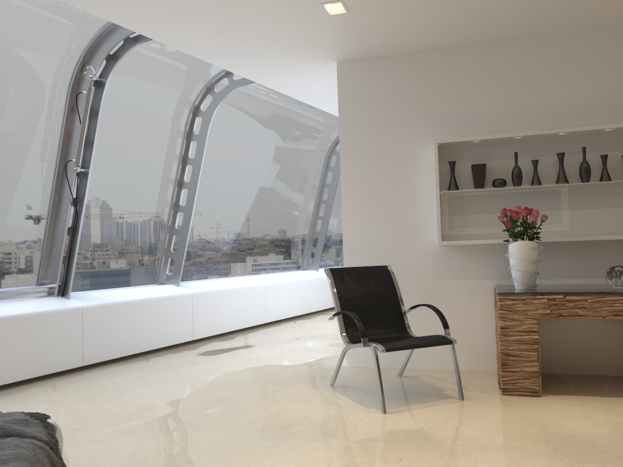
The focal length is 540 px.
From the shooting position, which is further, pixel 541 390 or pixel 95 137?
pixel 95 137

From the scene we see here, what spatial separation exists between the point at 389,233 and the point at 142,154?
2.99 metres

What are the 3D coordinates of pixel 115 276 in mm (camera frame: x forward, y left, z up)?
(6201, 2255, -500)

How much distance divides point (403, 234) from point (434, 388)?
141 centimetres

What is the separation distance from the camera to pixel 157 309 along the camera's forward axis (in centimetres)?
610

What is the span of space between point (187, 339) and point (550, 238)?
421 cm

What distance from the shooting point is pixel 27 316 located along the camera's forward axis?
15.7 ft

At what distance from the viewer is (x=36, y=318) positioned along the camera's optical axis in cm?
485

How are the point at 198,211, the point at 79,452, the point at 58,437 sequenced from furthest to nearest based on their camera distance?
the point at 198,211 → the point at 79,452 → the point at 58,437

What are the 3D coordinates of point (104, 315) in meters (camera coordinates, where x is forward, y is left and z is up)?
(5.48, 2.10, -0.84)

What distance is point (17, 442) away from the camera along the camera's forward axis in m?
1.88

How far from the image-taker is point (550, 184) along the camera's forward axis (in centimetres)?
443

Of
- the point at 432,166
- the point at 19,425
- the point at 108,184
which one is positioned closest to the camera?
the point at 19,425

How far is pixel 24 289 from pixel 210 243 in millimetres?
2754

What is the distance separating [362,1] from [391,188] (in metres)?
1.70

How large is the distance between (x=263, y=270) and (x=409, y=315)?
165 inches

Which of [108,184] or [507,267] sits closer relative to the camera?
[507,267]

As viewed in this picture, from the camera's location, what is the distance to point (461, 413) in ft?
11.7

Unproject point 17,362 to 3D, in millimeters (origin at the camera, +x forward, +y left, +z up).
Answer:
(4682, 2552, -1122)

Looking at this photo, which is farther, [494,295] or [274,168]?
[274,168]

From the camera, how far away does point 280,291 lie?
826cm

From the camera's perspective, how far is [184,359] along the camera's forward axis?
18.6 feet

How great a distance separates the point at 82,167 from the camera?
17.2 ft
